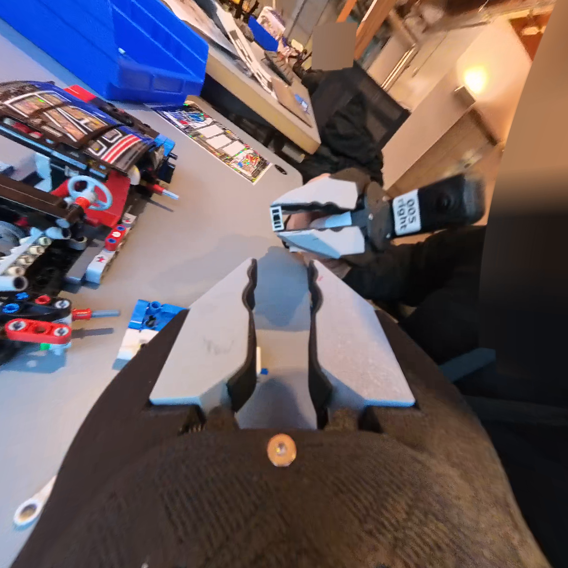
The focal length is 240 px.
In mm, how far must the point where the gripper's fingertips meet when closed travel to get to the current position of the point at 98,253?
136

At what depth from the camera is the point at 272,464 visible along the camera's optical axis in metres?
0.048

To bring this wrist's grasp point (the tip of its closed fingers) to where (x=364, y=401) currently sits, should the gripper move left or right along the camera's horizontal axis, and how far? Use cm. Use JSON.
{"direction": "right", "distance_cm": 2.1}

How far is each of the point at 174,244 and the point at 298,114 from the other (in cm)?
61.2

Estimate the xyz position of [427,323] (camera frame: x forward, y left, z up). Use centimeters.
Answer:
(27.9, -16.8, -4.7)

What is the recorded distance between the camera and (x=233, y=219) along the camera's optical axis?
1.061ft

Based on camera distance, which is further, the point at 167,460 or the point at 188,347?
the point at 188,347

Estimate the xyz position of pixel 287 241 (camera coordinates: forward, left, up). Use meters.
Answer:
(0.184, -0.003, 0.033)

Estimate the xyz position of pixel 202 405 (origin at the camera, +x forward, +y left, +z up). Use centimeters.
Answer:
(6.3, 2.2, -3.2)

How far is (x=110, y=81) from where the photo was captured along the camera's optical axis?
0.300 meters

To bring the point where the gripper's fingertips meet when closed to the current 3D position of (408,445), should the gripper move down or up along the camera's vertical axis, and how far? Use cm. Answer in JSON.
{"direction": "down", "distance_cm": 5.2}

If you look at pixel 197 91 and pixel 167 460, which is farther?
pixel 197 91

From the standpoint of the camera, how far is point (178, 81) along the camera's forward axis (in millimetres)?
387

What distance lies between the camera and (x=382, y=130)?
4.206 feet

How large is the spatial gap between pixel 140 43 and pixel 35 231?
50.8cm

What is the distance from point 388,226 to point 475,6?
5.766 metres

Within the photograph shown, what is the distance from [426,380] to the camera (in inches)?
2.67

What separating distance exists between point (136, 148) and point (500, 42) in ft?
18.762

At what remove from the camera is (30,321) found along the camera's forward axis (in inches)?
4.55

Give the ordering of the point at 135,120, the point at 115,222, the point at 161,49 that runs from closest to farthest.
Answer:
1. the point at 115,222
2. the point at 135,120
3. the point at 161,49

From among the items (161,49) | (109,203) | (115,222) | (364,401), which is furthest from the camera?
(161,49)

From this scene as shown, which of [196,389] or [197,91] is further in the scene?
[197,91]

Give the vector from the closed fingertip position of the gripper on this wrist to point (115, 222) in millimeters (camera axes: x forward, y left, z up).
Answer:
(31, 129, 32)

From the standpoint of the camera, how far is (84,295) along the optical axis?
0.162 m

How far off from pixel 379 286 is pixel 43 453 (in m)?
0.402

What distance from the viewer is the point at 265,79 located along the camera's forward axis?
71.0cm
